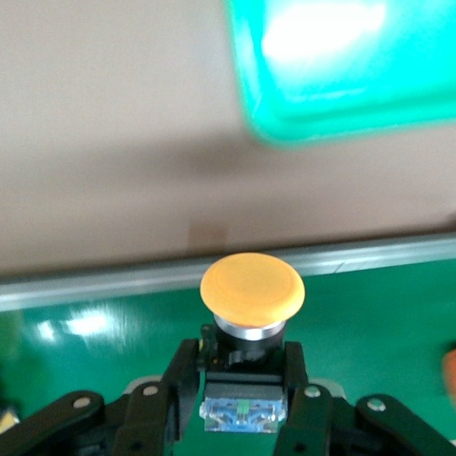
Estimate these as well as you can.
Report the depth value at the green tray near (327, 66). Use centimeters. Return JSON.
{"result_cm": 24.3}
what is distance of the yellow button near (253, 290) to the camera
Use centimeters. Return JSON.
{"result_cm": 13.3}
Wider than 2 cm? I mean the yellow button near (253, 290). Return JSON.
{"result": true}
